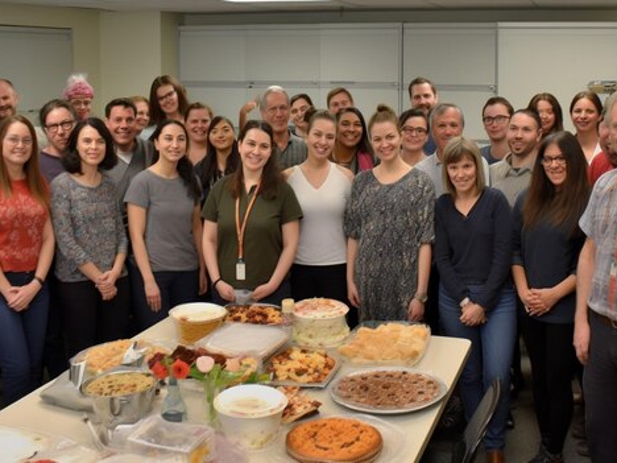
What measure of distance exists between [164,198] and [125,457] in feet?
6.36

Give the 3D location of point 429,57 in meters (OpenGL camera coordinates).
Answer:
(1.14, 1.65, -7.48)

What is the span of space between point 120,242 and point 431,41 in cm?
461

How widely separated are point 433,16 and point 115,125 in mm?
4592

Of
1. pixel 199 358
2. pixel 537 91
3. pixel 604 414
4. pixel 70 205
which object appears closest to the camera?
pixel 199 358

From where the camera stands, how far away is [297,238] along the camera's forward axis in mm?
3699

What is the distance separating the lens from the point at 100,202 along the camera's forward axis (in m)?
3.67

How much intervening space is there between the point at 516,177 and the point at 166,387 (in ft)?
7.06

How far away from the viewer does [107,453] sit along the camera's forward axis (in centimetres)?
210

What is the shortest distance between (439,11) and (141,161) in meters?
4.46

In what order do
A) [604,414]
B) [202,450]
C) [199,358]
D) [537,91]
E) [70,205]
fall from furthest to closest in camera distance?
[537,91] > [70,205] > [604,414] > [199,358] > [202,450]

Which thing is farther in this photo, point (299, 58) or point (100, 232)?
point (299, 58)

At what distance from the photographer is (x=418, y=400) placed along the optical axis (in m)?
2.48

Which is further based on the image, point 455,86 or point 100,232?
point 455,86

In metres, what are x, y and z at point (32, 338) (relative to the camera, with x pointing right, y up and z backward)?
(-1.26, -0.49, -3.59)

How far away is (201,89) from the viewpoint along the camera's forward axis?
27.3 feet

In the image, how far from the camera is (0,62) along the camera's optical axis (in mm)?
7108

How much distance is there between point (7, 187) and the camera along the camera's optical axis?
347 centimetres

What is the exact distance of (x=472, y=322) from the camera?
3.41 metres

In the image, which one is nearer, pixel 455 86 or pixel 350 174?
pixel 350 174

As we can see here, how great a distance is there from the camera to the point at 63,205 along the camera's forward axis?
11.8 ft

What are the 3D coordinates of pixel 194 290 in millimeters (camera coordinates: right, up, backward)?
(-573, -298, -3953)

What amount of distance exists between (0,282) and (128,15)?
5358 millimetres
